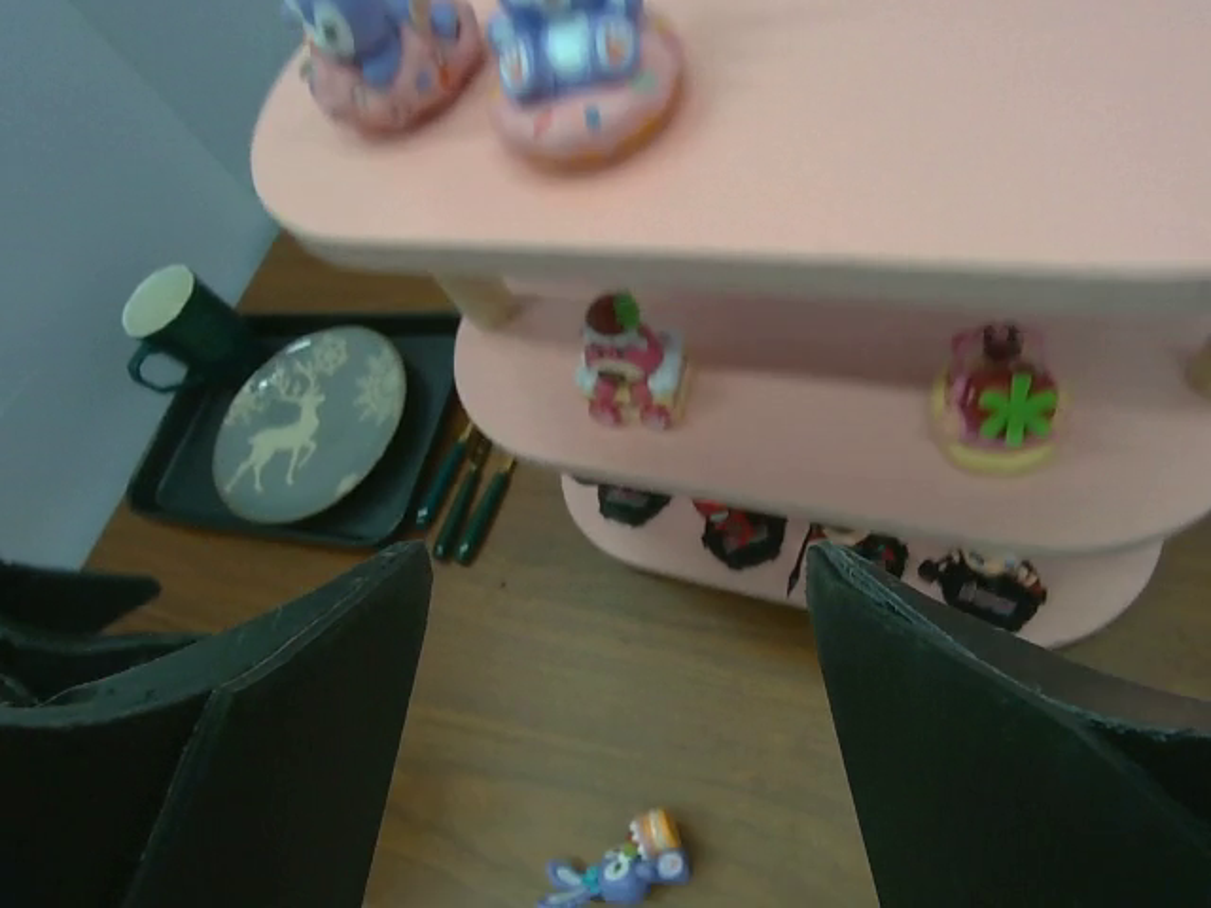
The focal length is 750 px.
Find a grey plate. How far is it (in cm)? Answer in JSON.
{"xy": [313, 420], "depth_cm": 72.0}
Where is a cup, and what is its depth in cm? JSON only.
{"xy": [175, 313], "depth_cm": 69.4}
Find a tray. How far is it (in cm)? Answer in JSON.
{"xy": [171, 490], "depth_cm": 74.9}
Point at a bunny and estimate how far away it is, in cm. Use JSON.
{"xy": [625, 874], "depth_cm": 43.4}
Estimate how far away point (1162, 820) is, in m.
0.054
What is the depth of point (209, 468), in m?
0.746
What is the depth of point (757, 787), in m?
0.464
